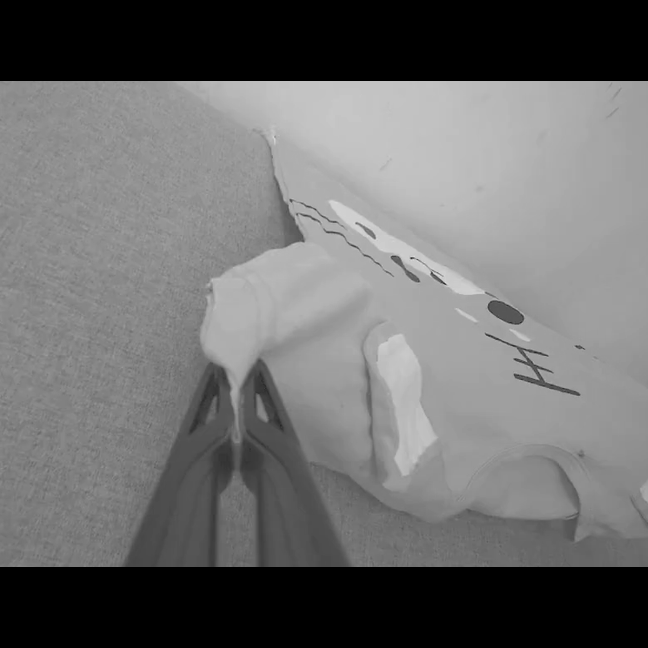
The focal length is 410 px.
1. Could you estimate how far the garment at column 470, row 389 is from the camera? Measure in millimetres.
Roughly 254mm.
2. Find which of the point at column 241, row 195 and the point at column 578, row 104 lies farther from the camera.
The point at column 578, row 104.
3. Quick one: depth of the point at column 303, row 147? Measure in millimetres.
Roughly 536mm.
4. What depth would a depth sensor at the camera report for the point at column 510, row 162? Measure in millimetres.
Roughly 554mm.
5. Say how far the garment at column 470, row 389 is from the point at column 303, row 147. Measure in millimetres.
Roughly 404mm.
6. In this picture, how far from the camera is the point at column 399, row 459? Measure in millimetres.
Roughly 199mm.
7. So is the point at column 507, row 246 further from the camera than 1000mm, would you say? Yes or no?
No.
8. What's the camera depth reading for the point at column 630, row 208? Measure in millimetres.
Roughly 607mm.
